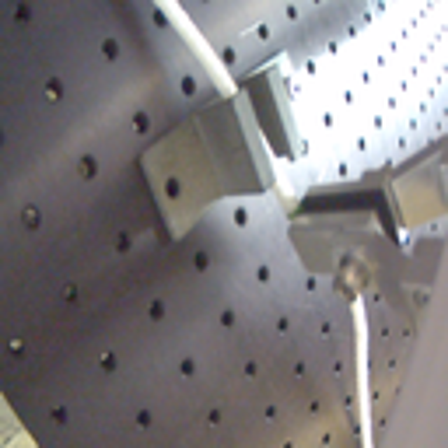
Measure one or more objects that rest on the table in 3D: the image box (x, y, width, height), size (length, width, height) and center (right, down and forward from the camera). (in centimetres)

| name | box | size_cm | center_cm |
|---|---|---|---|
| metal bracket | [140, 91, 133, 151] | [3.5, 2.9, 2.9] | [-0.7, -1.5, 13.8] |

